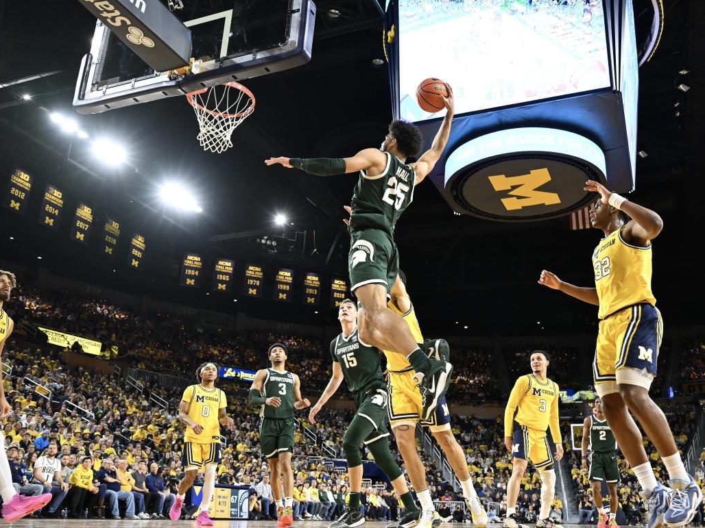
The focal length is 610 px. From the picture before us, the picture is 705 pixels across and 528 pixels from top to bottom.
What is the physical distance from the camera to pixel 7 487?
15.0 ft

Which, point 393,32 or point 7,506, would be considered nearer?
point 7,506

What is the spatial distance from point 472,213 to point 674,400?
21.0 metres

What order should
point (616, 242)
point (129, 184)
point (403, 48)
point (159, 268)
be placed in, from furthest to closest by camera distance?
1. point (159, 268)
2. point (129, 184)
3. point (403, 48)
4. point (616, 242)

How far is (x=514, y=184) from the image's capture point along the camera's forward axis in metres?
11.3

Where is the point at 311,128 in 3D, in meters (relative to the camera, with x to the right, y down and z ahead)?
(-1.21, -3.96, 17.86)

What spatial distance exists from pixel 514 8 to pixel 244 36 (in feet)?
15.5

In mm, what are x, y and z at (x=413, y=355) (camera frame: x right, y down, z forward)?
(354, 532, 3582)

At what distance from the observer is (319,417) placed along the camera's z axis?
26.7 meters

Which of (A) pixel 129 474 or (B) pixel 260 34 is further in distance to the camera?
(A) pixel 129 474

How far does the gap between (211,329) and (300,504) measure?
17085 millimetres

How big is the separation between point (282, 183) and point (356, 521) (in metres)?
17.0

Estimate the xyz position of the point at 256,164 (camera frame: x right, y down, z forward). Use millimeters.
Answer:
(-3173, -3296, 20263)

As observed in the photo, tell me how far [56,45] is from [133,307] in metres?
17.2

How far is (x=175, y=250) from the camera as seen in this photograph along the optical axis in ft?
92.1

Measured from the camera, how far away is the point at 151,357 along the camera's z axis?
26.2 metres

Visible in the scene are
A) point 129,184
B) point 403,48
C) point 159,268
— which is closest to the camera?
point 403,48

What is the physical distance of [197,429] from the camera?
7.49 meters

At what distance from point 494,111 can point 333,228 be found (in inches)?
551

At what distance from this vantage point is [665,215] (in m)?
22.3

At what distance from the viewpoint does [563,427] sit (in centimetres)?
2851

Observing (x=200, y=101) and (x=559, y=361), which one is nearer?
(x=200, y=101)

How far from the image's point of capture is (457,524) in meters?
8.17
